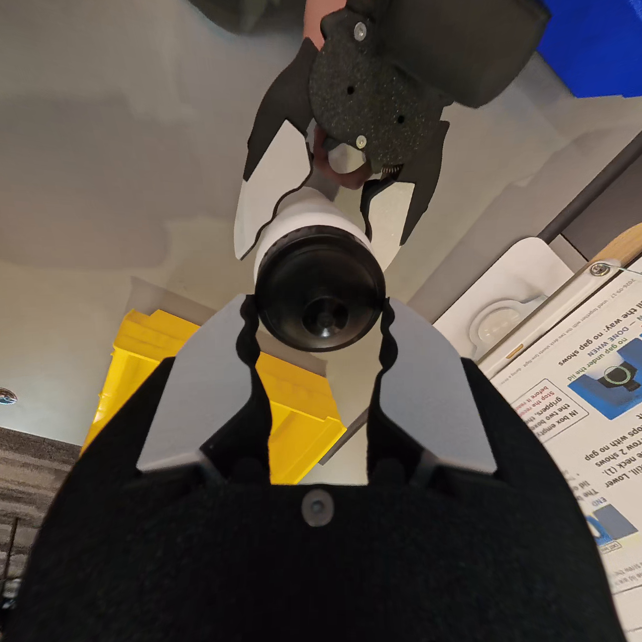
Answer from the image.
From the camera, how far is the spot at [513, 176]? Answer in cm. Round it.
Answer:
~31 cm
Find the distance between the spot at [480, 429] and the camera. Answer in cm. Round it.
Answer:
~7 cm
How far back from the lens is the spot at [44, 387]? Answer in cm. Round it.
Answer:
~40 cm
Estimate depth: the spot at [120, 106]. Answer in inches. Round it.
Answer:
~10 in
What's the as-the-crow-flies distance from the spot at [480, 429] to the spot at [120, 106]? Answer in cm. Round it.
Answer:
~37 cm
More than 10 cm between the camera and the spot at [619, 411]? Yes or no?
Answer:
Yes
